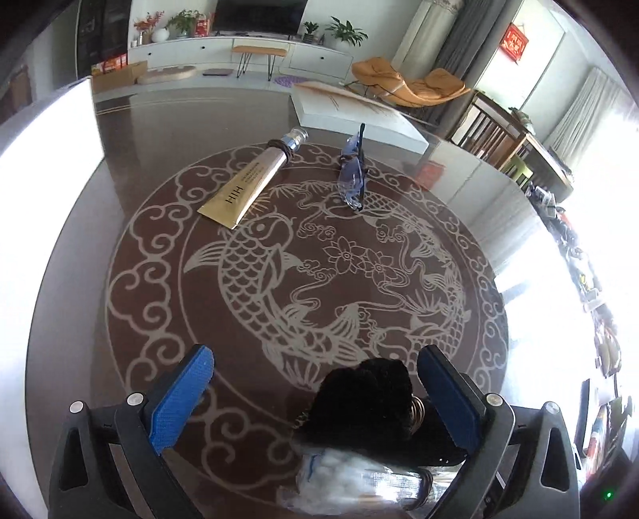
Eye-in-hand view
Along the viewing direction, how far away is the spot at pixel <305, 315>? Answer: About 15 centimetres
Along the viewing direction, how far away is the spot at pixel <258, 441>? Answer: About 11 centimetres
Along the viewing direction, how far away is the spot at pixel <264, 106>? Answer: About 29 centimetres
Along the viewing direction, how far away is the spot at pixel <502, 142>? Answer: About 139 centimetres
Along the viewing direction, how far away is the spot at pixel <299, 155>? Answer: About 24 centimetres
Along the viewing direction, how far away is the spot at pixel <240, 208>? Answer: About 17 centimetres
